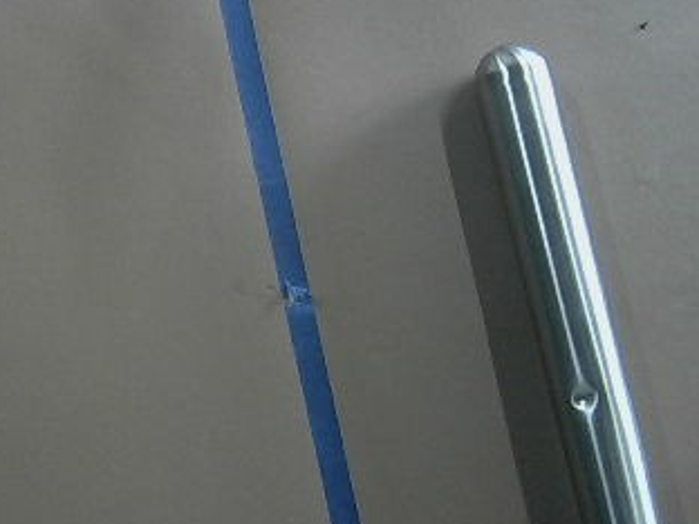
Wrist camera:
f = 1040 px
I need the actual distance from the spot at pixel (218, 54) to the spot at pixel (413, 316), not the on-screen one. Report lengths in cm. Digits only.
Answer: 11.4
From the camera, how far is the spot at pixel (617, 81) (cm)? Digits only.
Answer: 37.2
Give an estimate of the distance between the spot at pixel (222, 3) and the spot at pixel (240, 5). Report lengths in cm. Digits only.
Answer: 0.6
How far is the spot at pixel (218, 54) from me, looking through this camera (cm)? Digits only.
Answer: 35.8
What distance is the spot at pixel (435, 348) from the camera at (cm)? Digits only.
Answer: 37.1
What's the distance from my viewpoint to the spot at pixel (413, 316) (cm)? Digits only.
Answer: 36.9
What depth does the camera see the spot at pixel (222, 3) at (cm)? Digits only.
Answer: 35.7
